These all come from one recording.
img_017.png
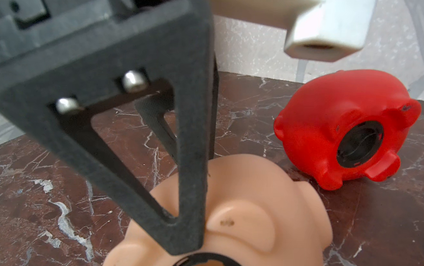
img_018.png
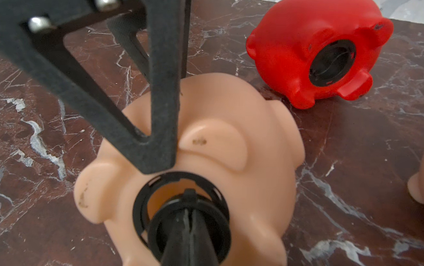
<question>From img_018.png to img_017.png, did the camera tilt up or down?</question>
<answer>Up</answer>
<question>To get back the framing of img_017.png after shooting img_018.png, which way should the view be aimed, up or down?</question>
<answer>Up</answer>
